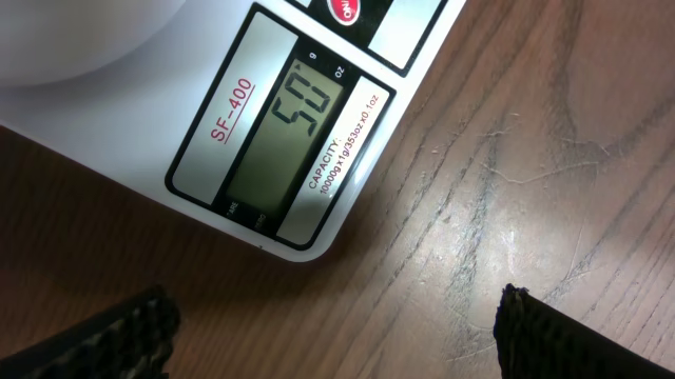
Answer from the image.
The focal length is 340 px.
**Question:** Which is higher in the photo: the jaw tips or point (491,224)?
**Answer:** point (491,224)

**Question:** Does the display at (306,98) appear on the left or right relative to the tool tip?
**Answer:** left

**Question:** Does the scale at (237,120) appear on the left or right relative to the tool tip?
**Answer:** left

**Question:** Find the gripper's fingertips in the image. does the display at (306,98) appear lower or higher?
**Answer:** higher

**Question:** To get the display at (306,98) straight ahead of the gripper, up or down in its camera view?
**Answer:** up

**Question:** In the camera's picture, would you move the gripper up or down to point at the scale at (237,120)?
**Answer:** up

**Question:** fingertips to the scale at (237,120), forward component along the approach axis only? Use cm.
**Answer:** around 4.5 centimetres

